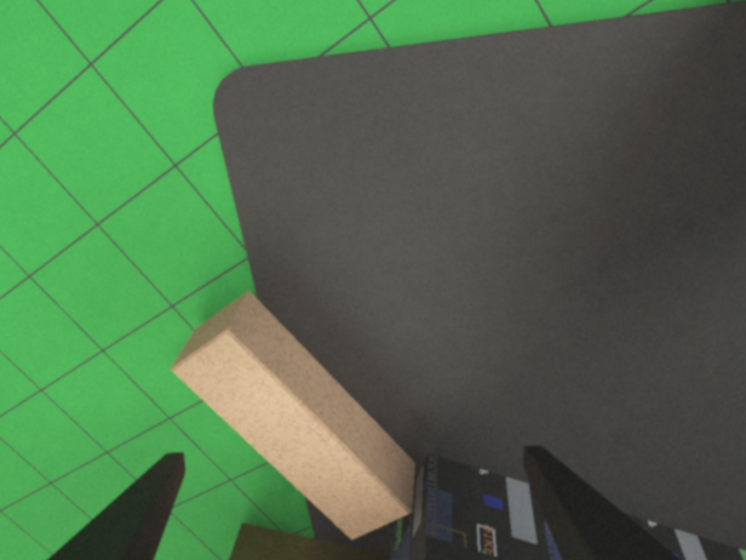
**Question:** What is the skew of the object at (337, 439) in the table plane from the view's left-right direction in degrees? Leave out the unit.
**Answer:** 51

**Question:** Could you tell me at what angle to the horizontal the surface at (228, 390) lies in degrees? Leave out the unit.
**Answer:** 0

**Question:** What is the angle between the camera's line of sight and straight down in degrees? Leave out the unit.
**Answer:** 30

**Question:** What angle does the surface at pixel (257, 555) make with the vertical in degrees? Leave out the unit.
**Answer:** 0

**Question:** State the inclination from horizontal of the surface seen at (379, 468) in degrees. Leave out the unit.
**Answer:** 90

